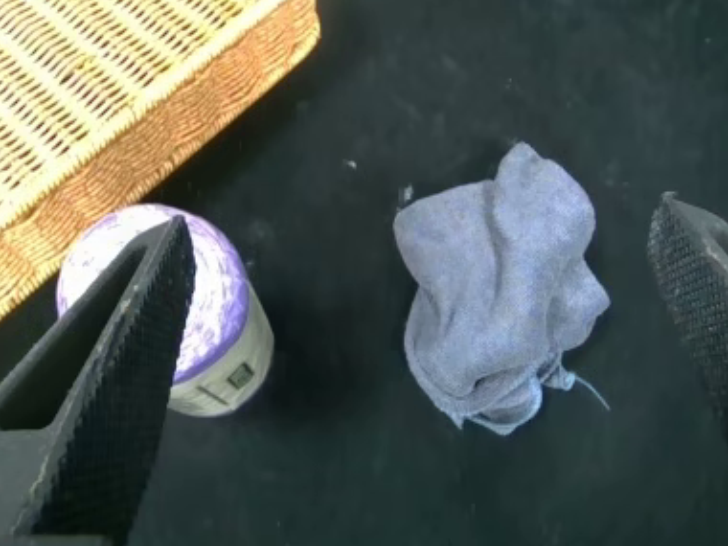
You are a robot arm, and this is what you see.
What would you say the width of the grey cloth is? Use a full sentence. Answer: The span of the grey cloth from edge to edge is 3.7in.
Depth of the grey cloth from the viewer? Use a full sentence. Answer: The distance from the camera to the grey cloth is 11.2in.
